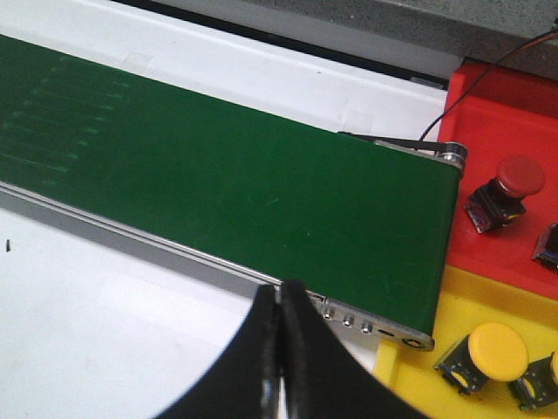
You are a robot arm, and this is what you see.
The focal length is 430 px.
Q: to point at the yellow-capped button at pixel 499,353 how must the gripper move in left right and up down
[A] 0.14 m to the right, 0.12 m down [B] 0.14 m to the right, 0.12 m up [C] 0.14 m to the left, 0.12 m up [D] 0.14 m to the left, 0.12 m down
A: [A]
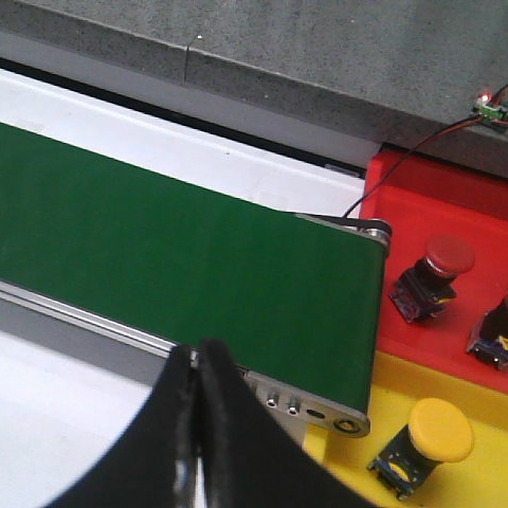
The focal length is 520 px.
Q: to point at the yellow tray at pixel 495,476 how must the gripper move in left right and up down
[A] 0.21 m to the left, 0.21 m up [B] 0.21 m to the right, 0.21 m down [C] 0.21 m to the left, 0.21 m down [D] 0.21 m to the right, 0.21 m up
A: [B]
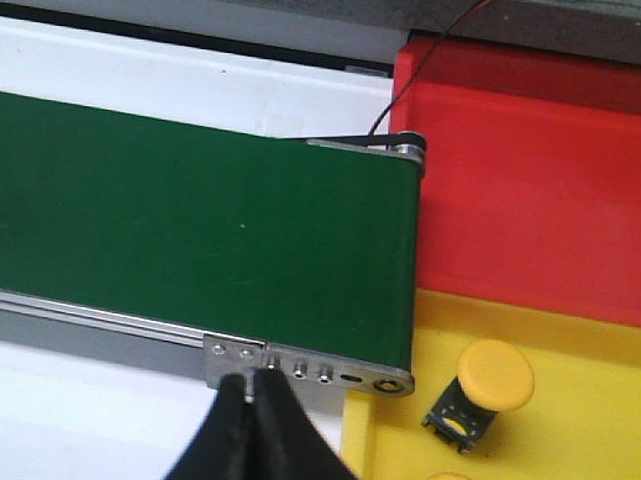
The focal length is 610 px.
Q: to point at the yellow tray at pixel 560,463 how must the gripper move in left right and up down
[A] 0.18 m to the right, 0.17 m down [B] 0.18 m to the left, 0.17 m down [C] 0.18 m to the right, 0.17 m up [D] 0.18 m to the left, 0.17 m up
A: [A]
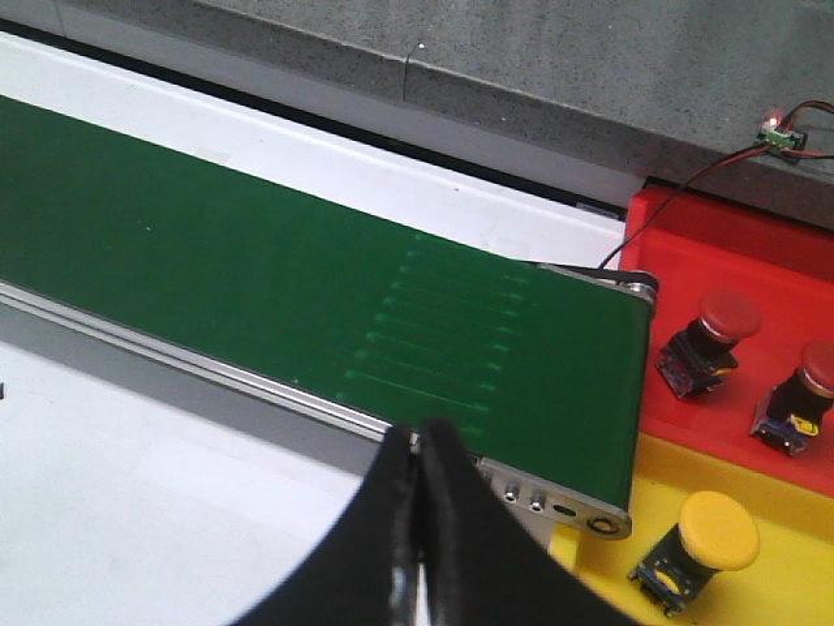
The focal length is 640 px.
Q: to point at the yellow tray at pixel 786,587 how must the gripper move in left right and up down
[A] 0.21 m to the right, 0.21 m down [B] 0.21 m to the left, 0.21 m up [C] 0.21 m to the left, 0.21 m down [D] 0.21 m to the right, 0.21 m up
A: [A]
